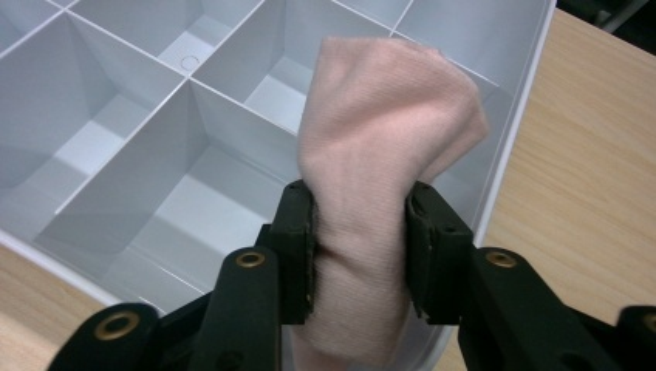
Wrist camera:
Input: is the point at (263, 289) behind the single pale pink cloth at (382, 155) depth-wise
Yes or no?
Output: No
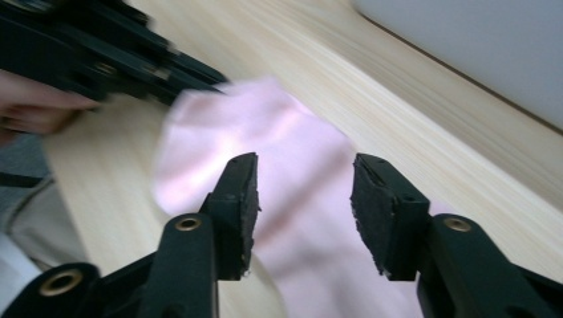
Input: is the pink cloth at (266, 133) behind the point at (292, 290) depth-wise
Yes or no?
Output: Yes
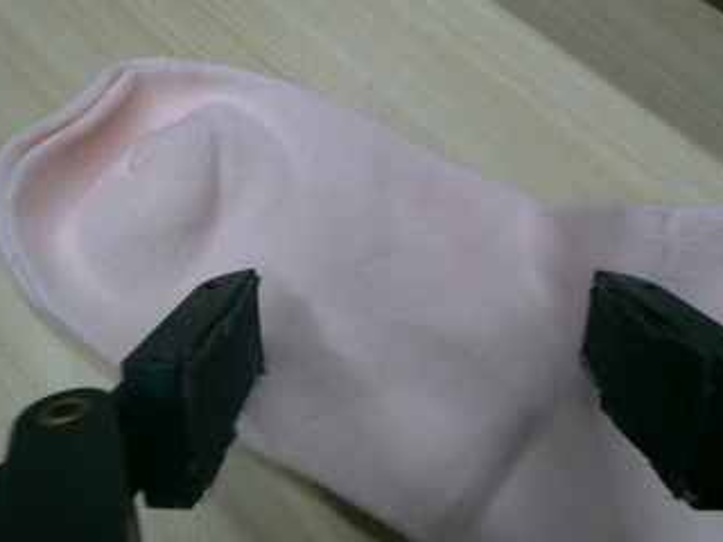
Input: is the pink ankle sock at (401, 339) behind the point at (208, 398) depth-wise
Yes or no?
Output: Yes
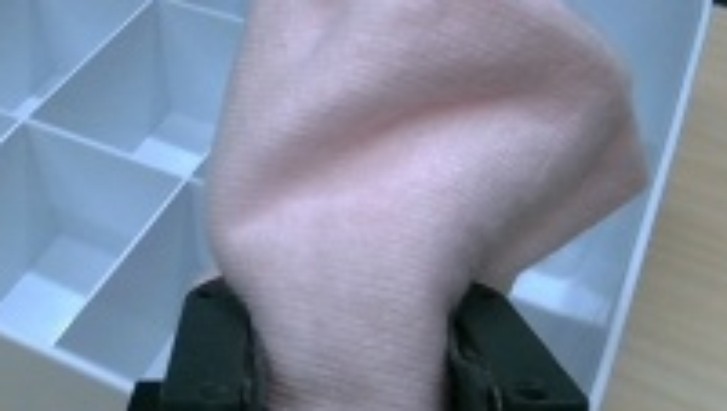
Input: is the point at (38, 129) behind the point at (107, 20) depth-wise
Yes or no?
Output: No
